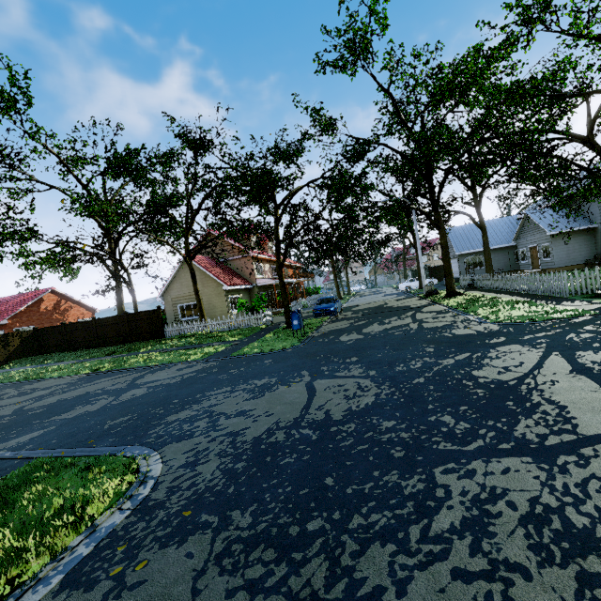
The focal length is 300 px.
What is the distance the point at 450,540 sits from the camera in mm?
2434

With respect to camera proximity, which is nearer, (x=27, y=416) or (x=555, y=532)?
(x=555, y=532)

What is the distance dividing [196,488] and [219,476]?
0.29 m

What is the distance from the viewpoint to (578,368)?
5.42 meters

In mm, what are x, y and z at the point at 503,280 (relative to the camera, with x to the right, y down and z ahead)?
(12812, -1272, 18938)

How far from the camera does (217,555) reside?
2654 millimetres

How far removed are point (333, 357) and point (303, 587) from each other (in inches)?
280

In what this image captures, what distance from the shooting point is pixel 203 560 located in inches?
104

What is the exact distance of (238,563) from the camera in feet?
8.32

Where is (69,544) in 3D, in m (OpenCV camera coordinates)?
(-2.36, 2.48, 3.06)

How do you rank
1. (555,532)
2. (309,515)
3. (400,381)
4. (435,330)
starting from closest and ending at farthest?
(555,532) → (309,515) → (400,381) → (435,330)

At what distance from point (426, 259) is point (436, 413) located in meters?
76.1

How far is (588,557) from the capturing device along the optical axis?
2129 millimetres

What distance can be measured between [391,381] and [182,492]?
4.31 metres

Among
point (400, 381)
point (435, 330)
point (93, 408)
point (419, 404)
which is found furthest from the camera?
point (435, 330)

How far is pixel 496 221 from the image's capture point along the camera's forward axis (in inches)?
1393

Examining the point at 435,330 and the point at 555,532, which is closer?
the point at 555,532

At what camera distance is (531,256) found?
93.8 ft

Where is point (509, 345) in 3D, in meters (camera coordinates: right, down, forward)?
(5.25, 1.12, 7.55)

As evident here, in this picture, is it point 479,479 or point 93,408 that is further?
point 93,408

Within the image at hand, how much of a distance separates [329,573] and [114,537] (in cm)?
229

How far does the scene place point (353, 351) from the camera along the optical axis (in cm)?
959

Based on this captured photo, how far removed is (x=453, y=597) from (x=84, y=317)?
4646 cm
